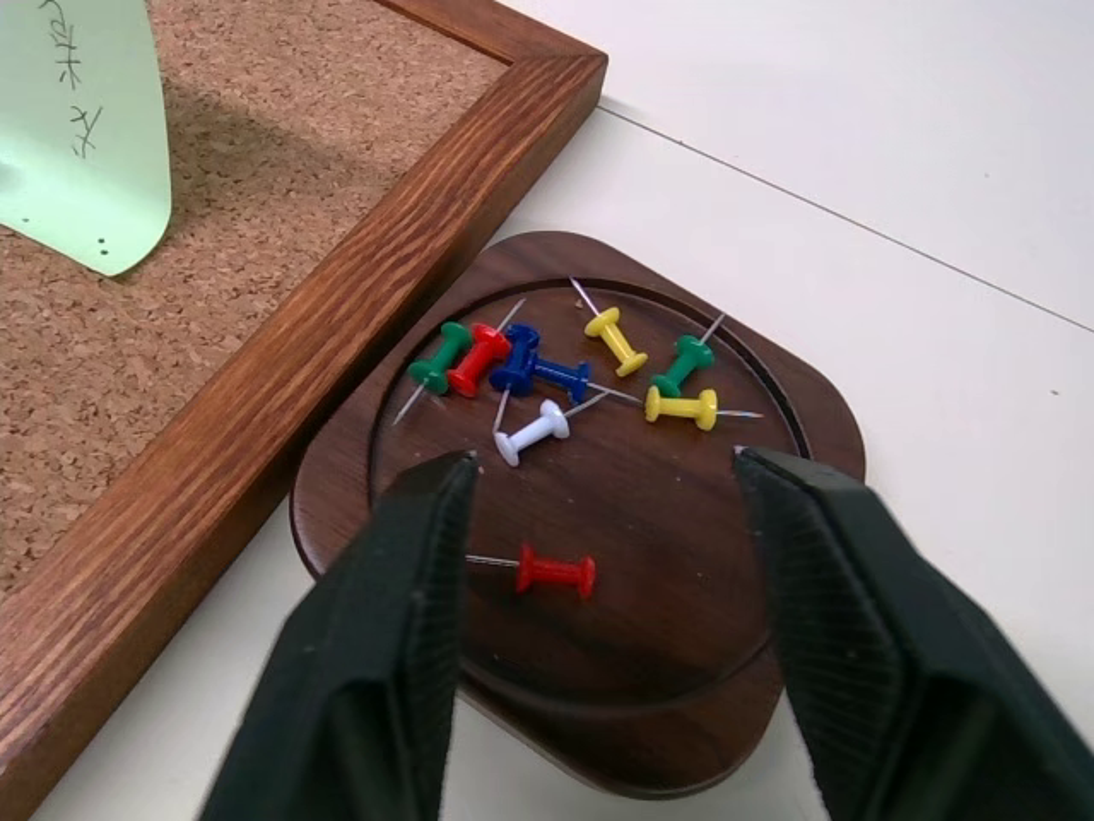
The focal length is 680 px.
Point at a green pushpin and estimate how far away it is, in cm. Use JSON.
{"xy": [428, 372], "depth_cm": 12.4}
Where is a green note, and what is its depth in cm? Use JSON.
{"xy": [86, 170], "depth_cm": 13.3}
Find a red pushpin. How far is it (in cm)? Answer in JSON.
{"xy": [575, 573], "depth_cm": 11.4}
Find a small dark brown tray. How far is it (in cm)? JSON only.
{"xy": [646, 685], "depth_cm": 10.8}
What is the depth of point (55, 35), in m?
0.12
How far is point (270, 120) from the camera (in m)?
0.15
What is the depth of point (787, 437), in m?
0.13
